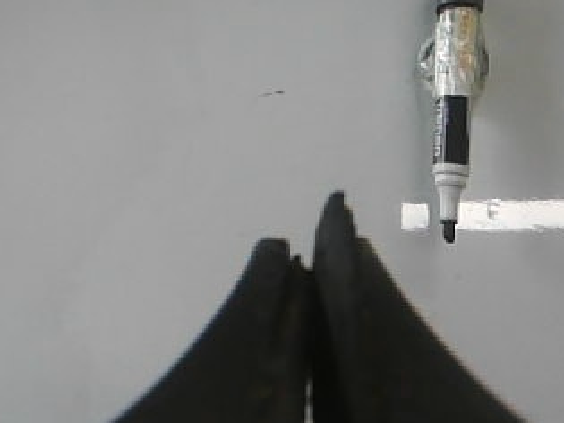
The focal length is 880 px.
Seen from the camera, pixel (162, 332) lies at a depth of 37 cm.
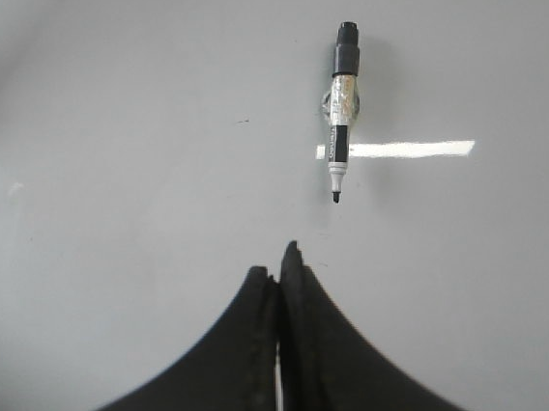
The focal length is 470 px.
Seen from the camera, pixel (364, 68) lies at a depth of 38 cm.
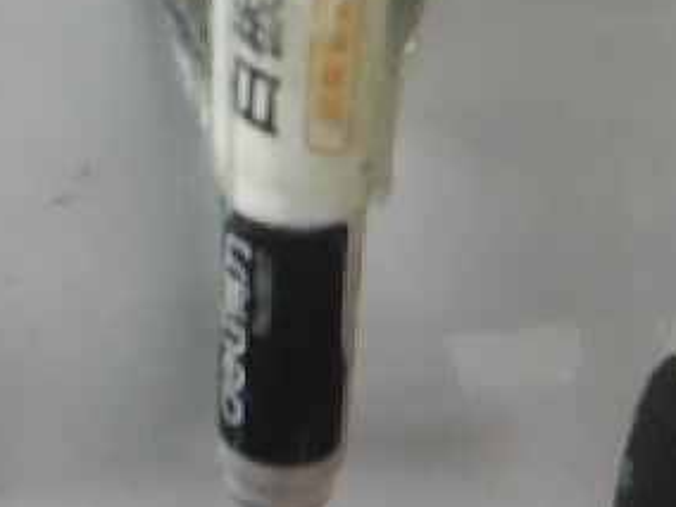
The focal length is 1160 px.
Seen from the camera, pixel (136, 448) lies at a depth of 16 cm.
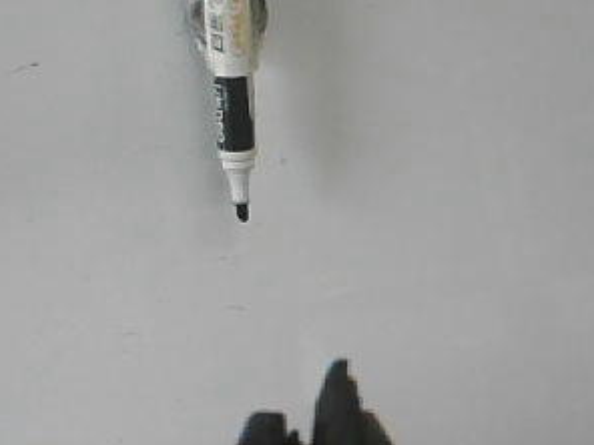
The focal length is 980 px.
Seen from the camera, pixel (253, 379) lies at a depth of 45 cm.
